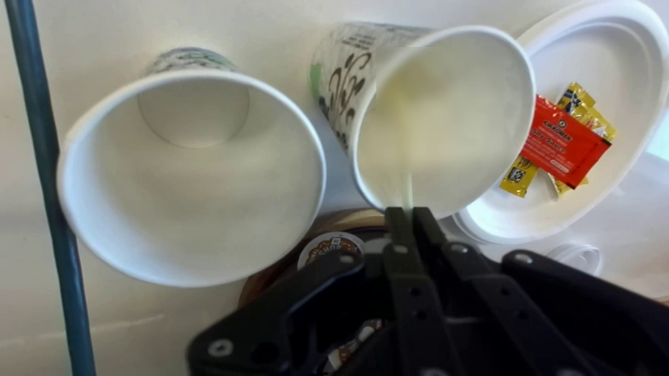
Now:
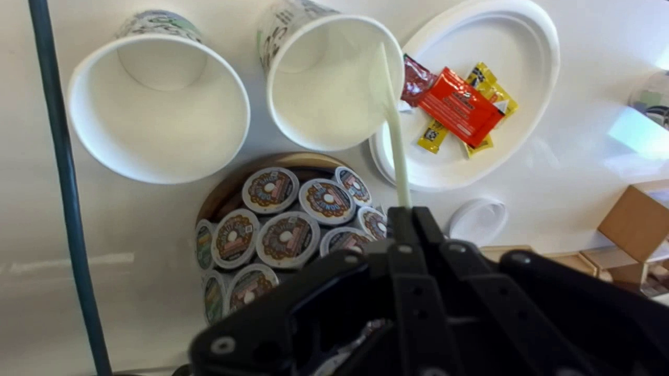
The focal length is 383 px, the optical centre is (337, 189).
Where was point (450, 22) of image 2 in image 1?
[545, 35]
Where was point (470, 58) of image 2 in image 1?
[562, 79]
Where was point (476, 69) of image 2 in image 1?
[569, 91]
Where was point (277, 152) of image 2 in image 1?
[336, 210]
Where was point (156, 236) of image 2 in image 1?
[189, 324]
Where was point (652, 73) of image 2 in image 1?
out of view
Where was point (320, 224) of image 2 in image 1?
hidden
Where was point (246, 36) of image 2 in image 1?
[296, 72]
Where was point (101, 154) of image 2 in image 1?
[113, 251]
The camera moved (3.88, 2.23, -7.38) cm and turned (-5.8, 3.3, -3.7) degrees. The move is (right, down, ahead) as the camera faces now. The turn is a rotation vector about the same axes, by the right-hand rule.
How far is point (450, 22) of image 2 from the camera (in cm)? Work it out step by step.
In image 1: (545, 35)
Lens distortion: small
With the camera's turn undone = (545, 35) rotated by (5.8, -3.3, 3.7) degrees = (537, 7)
Shift in x = 537 − 450 = 87 px
Pixels from centre = 537 − 337 = 200 px
Depth = (focal length × move right − pixels from centre × move ahead) ÷ shift = (383 × 3.88 − 200 × (-7.38)) ÷ 87 = (1486.04 − (-1476)) ÷ 87 = 2962.04 ÷ 87 = 34.0 cm
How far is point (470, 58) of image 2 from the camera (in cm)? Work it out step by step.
In image 1: (562, 79)
Lens distortion: small
With the camera's turn undone = (562, 79) rotated by (5.8, -3.3, 3.7) degrees = (548, 54)
Shift in x = 548 − 470 = 78 px
Pixels from centre = 548 − 337 = 211 px
Depth = (focal length × move right − pixels from centre × move ahead) ÷ shift = (383 × 3.88 − 211 × (-7.38)) ÷ 78 = (1486.04 − (-1557.18)) ÷ 78 = 3043.22 ÷ 78 = 39.0 cm
